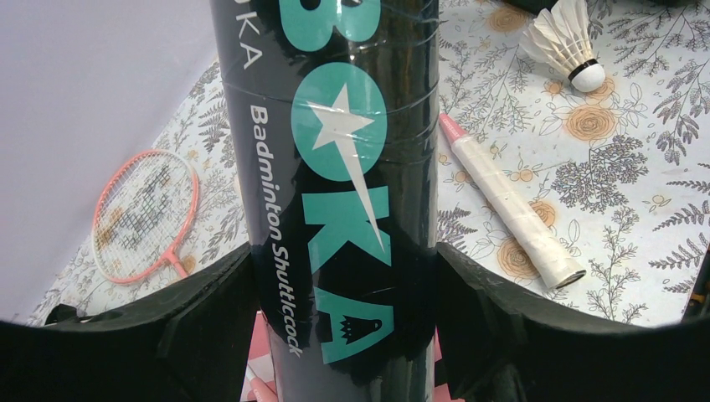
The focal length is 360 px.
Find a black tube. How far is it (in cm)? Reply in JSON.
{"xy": [329, 62], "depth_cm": 8.5}
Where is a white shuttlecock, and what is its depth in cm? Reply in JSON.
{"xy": [555, 43], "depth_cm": 34.2}
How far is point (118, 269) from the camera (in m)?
0.513
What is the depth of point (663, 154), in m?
0.304
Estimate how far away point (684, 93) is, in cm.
31.7
